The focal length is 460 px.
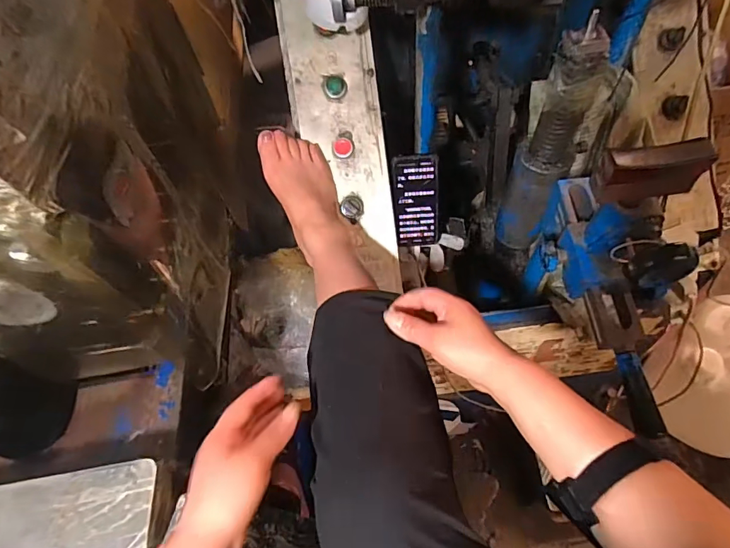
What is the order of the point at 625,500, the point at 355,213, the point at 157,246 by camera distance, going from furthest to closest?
the point at 355,213
the point at 157,246
the point at 625,500

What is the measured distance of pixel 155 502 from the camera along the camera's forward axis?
0.493m

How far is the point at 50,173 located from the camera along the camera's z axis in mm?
374

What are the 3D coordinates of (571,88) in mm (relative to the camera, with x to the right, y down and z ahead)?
(219, -197, 468)

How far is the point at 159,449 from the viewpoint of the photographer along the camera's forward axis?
60.7 centimetres

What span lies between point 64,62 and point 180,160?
1.004 ft

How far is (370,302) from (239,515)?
0.230m

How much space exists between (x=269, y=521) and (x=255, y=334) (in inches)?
25.77

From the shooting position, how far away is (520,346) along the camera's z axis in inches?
33.27

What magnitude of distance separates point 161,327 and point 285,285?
463 mm

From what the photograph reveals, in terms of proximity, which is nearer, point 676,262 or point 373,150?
point 676,262

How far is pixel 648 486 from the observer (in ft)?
0.990

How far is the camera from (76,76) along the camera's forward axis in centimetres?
42.4

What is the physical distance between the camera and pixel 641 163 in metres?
0.340

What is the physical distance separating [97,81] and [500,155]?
1.919ft

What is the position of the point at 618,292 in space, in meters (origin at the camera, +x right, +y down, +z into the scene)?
(0.263, 0.019, 0.455)

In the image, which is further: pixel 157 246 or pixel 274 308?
pixel 274 308

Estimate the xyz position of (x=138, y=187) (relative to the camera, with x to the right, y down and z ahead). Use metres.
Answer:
(-0.278, -0.107, 0.582)

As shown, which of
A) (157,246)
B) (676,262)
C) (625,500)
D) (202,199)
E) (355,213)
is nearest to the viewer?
(625,500)

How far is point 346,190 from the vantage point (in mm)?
708

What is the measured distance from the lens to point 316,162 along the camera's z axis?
67.9 centimetres

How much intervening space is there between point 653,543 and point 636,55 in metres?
0.686

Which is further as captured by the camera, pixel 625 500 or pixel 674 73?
pixel 674 73
